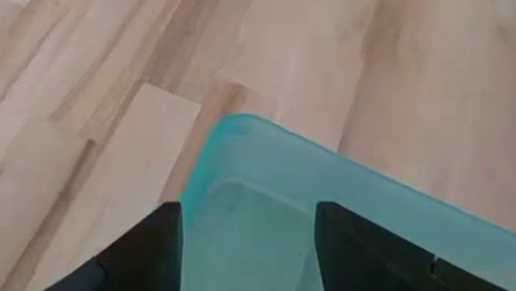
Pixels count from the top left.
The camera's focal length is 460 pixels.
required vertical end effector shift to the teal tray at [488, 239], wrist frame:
Down by 6.5cm
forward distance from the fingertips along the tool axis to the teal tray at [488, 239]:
10.0cm
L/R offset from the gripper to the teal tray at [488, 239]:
Right by 12.8cm
